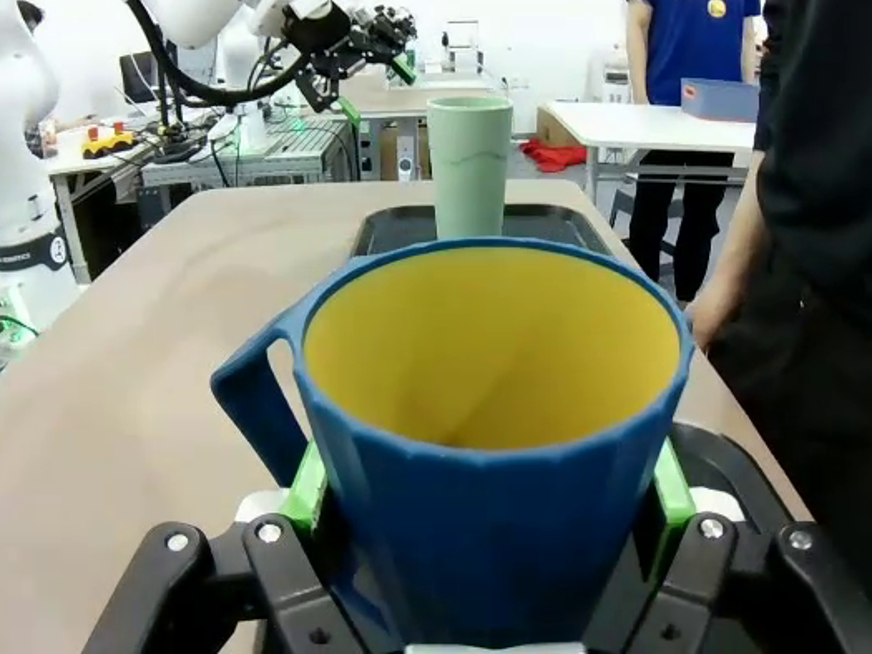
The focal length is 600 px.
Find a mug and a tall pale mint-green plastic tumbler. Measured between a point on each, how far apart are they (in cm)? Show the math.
Mug: at (492, 384), depth: about 14.9 cm
Tall pale mint-green plastic tumbler: at (470, 130), depth: about 55.2 cm
Offset across the image: about 16.0 cm
Depth offset = 55.2 - 14.9 = 40.3 cm
Straight-line distance = sqrt(offset across the image^2 + depth offset^2) = sqrt(16.0^2 + 40.3^2) = 43.4 cm
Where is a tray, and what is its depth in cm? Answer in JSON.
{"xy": [404, 226], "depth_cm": 71.2}
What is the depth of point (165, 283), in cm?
56.9
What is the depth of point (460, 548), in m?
0.09
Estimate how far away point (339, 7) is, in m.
0.71
